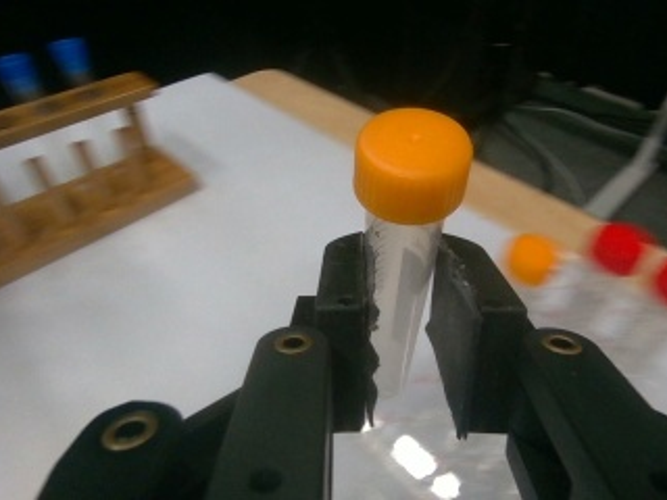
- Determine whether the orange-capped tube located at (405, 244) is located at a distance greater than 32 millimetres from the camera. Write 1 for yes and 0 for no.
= 1
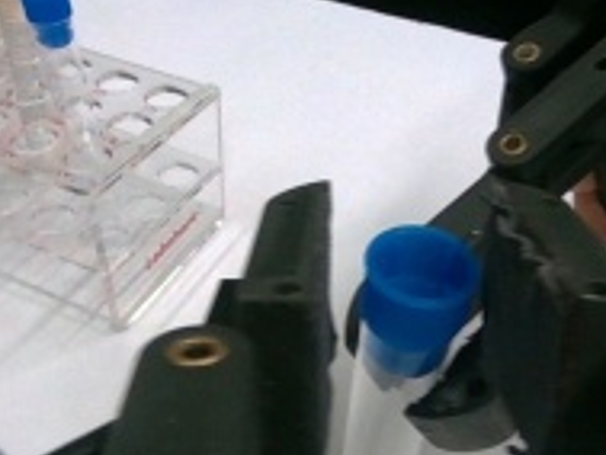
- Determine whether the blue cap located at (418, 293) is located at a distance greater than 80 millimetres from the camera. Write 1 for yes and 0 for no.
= 1
